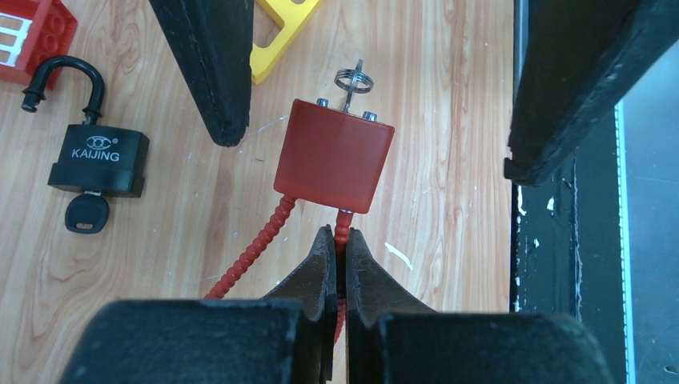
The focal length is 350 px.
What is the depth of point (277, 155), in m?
0.297
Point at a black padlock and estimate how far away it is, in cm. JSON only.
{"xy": [98, 160], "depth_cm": 24.3}
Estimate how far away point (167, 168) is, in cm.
27.8
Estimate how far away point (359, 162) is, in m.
0.109
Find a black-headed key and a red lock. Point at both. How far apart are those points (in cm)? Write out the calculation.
Black-headed key: pixel (86, 214), depth: about 24.3 cm
Red lock: pixel (334, 156), depth: about 10.8 cm
Difference across the image: about 18.3 cm
Depth difference = 24.3 - 10.8 = 13.5 cm
Straight-line distance = sqrt(difference across the image^2 + depth difference^2) = sqrt(18.3^2 + 13.5^2) = 22.7 cm
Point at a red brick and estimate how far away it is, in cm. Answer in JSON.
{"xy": [28, 36], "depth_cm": 24.2}
